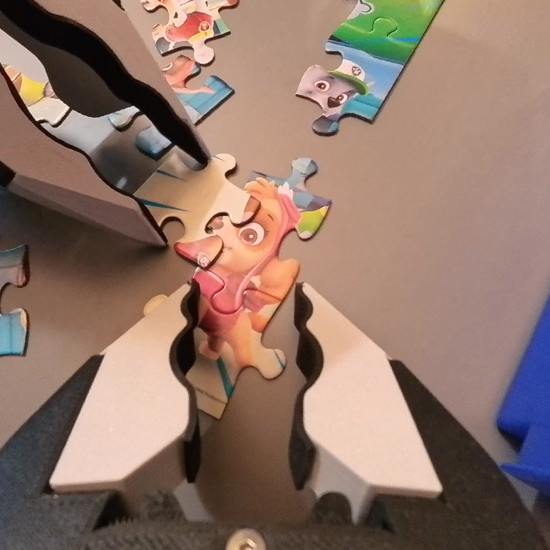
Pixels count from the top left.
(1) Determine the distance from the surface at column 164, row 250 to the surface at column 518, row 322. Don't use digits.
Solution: one hundred sixty-one millimetres
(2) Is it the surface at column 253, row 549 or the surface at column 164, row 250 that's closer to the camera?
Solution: the surface at column 253, row 549
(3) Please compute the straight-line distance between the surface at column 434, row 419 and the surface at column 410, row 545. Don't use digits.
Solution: thirty-two millimetres
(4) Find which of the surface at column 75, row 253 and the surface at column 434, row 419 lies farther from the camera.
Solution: the surface at column 75, row 253
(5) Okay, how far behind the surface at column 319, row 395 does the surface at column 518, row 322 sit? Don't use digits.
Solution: seventy-three millimetres
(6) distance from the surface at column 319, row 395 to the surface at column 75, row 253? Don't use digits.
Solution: one hundred forty-five millimetres
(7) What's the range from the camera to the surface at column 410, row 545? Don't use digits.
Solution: forty-eight millimetres
